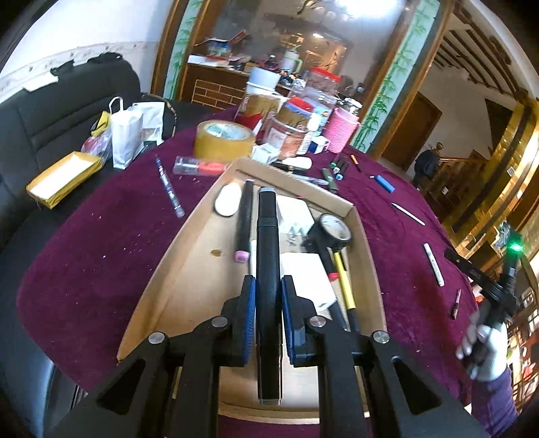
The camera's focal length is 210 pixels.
Q: Estimate depth: the white oval eraser near <228, 199>.
Options: 16.2in | 5.5in | 9.5in | 3.2in
A: 9.5in
Q: Estimate depth: the blue pen near <168, 189>.
Options: 43.1in | 26.2in | 15.9in | 9.7in
A: 9.7in
Q: Estimate depth: the round dial gauge near <334, 227>.
Options: 11.6in | 30.8in | 50.1in | 18.9in
A: 11.6in
Q: Estimate depth: the cardboard tray near <189, 256>.
Options: 2.0in | 1.0in | 7.6in | 3.9in
A: 7.6in
Q: Estimate depth: the brown tape roll near <224, 140>.
Options: 12.0in | 25.4in
A: 12.0in
Q: Estimate depth: the thick black marker near <268, 243>.
Options: 5.2in | 1.1in | 11.1in | 2.4in
A: 5.2in
Q: Judging by the image, how wide do you think the white oval eraser near <228, 199> is?
Options: 2.4in | 1.1in
A: 1.1in
